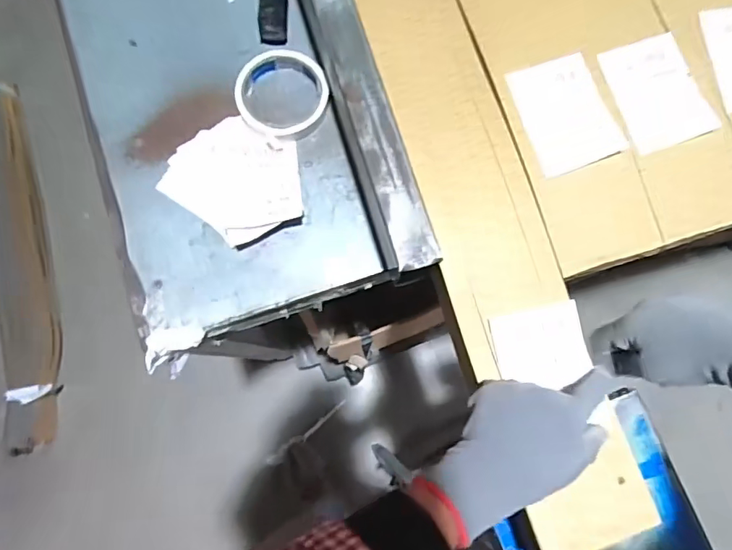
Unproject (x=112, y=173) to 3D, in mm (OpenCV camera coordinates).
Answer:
(-256, -102, 502)

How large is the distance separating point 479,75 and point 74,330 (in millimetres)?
1321

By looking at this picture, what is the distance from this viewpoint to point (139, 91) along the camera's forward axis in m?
0.526

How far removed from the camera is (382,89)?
0.441 metres

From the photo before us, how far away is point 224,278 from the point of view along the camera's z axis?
0.491 meters

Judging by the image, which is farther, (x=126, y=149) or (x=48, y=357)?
(x=48, y=357)

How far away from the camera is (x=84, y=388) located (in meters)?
1.377

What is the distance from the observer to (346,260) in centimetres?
49.4

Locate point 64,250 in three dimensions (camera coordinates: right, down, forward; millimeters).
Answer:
(-849, -70, 1405)

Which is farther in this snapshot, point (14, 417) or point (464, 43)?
point (14, 417)

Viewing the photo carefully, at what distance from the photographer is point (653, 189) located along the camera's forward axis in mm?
453

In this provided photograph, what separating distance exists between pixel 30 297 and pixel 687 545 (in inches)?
57.68

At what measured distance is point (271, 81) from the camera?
1.712 ft

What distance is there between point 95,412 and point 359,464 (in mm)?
762

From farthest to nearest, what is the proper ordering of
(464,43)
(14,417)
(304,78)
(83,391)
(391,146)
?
(83,391), (14,417), (304,78), (464,43), (391,146)

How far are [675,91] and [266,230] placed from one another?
402 mm

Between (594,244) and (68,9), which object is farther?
(68,9)

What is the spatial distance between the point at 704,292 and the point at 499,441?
1280mm

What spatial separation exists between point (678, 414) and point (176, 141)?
1.389m

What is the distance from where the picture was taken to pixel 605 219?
0.450 meters

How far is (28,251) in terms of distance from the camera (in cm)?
133.8

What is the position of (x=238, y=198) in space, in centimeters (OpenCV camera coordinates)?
(-12.7, -7.6, 49.7)

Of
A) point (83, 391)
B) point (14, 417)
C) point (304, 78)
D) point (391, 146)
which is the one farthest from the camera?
point (83, 391)
